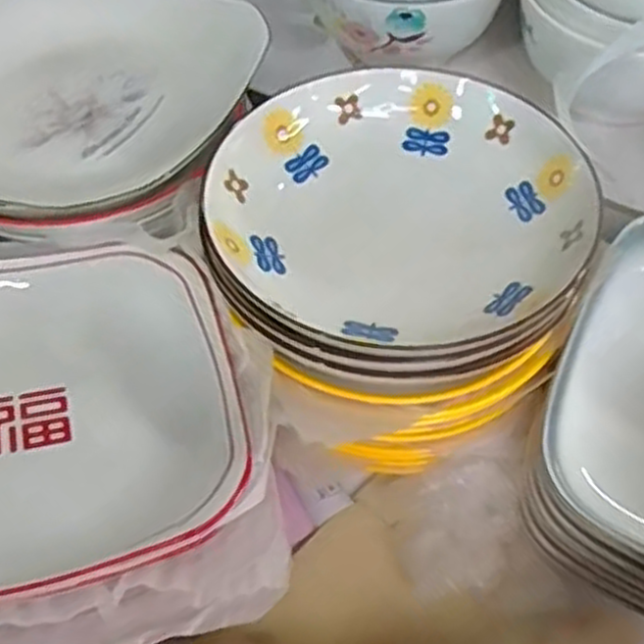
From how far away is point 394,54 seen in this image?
463 mm

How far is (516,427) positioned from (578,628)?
0.103 m

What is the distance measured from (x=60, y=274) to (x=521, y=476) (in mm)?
248

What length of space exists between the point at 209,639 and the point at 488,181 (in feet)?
0.896

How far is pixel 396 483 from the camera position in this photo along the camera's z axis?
0.412m

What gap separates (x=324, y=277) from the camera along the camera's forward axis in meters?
0.384

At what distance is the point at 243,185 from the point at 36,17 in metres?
0.198

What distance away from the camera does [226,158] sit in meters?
0.398

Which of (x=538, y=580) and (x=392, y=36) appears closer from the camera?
(x=538, y=580)

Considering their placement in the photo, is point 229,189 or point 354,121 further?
point 354,121

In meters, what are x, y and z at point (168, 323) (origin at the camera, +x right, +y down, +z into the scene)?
(-0.074, 0.001, 0.384)

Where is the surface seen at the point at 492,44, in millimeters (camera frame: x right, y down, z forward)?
(111, -180, 504)

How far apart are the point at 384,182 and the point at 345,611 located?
22.3 cm

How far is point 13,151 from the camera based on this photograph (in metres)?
0.431

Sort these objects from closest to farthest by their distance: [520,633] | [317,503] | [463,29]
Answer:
[520,633]
[317,503]
[463,29]

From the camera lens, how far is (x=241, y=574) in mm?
316

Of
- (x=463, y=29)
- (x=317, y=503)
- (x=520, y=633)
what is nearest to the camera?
(x=520, y=633)

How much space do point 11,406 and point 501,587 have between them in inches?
9.60

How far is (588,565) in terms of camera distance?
354mm

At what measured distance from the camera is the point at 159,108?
0.447 metres

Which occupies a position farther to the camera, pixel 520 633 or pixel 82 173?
pixel 82 173

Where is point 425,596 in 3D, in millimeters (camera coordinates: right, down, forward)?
(49, 130, 367)

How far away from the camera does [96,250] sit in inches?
15.79
